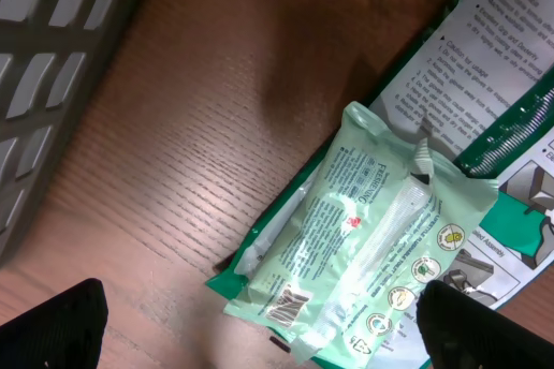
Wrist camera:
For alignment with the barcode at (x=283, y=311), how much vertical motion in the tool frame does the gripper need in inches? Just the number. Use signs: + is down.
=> 2.8
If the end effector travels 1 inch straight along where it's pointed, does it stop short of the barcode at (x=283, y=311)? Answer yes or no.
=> yes
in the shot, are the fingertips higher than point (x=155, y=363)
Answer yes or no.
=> yes
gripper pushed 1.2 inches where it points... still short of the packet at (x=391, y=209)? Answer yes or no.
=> yes
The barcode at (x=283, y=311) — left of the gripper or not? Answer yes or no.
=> no
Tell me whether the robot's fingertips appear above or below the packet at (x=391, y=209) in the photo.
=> below
